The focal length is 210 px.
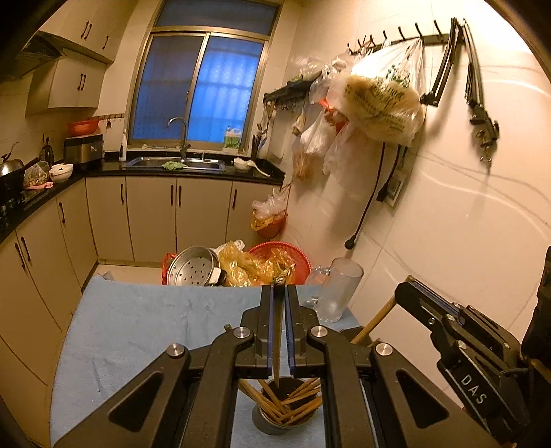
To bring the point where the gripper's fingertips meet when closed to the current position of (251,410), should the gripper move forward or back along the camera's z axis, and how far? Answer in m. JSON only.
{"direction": "forward", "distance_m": 0.131}

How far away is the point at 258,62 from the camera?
1435 millimetres

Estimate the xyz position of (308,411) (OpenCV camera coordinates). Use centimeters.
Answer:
(4.3, 22.8, 20.5)

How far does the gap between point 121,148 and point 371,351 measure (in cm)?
179.7

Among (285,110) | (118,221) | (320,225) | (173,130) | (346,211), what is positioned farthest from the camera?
(173,130)

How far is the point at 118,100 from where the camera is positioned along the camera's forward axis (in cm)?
114.3

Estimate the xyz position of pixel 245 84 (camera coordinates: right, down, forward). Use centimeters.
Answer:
(-27.4, -138.6, 155.6)

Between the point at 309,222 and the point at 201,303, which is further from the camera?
the point at 309,222

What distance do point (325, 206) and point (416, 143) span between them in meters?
0.501

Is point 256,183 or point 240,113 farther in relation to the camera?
point 240,113

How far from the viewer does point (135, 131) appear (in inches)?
56.89

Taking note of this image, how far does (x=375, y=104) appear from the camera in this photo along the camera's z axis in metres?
0.382

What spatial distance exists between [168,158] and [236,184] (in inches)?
27.50

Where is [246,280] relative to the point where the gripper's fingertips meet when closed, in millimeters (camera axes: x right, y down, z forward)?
(-112, 134, 686)

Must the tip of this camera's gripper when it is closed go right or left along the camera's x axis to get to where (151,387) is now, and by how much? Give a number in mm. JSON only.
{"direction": "left", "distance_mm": 42}

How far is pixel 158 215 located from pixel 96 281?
0.981 m

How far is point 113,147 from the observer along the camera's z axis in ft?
4.357

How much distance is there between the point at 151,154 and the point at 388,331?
1.959m

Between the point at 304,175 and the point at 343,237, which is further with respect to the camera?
the point at 304,175

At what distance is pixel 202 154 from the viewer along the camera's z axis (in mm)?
1598

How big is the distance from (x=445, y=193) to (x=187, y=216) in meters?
1.392

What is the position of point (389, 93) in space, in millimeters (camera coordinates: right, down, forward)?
(261, -329, 350)

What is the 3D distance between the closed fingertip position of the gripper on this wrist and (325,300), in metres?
0.380

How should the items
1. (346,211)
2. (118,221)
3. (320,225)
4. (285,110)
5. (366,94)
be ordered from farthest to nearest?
(285,110)
(118,221)
(320,225)
(346,211)
(366,94)

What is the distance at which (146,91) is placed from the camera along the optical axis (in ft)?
4.259

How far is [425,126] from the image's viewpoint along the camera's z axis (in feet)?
1.336

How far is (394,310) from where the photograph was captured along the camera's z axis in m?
0.514
